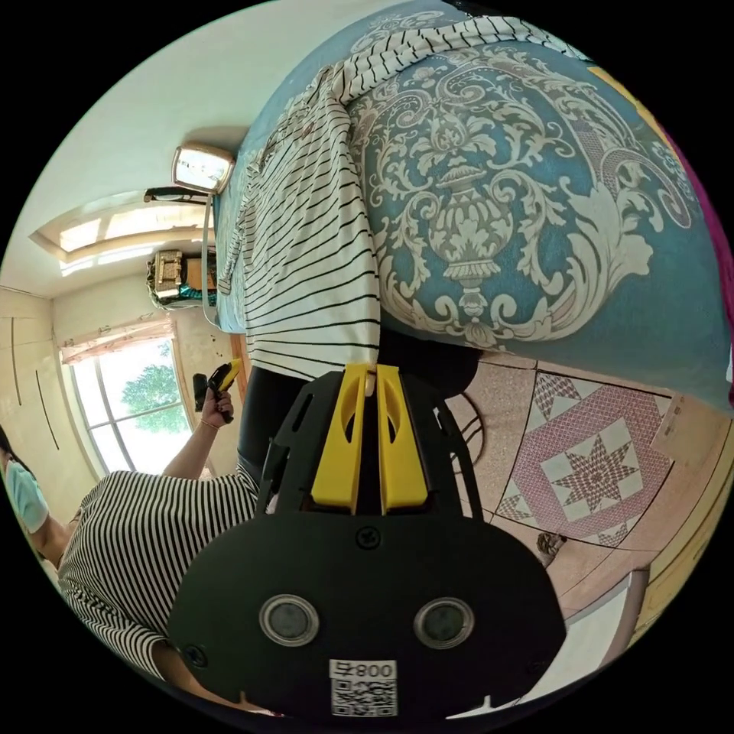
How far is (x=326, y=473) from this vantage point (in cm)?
6.5

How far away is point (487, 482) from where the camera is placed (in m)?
0.776

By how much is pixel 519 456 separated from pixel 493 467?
4.95 inches

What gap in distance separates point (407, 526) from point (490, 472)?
0.945 meters

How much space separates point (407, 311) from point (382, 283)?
0.136ft

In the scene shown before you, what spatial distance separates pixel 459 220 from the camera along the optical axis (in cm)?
14.8

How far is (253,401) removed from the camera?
465mm

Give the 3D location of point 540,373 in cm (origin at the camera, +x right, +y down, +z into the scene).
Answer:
(56.2, -0.5, 58.2)

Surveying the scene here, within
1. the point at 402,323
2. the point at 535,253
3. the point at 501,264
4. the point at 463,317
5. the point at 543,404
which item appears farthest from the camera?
the point at 543,404

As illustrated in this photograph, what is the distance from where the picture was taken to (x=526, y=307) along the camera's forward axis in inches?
5.19

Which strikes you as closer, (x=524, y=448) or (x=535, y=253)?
(x=535, y=253)

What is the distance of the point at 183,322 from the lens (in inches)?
102.07

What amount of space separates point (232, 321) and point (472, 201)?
3.415 ft

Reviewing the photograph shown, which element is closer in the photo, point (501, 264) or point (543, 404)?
point (501, 264)

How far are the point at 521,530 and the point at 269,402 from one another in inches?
43.85

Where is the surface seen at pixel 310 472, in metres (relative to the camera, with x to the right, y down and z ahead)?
(-0.019, 0.032, 0.065)

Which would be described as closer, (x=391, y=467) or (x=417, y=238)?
(x=391, y=467)

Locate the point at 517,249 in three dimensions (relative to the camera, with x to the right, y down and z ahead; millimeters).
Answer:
(109, -93, 122)

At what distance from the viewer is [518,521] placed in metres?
0.675

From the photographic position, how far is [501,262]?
13.3 cm

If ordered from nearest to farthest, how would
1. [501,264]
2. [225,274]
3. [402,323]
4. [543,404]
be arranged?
[501,264], [402,323], [543,404], [225,274]

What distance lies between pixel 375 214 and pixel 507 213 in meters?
0.145

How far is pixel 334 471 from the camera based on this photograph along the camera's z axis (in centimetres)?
6.6
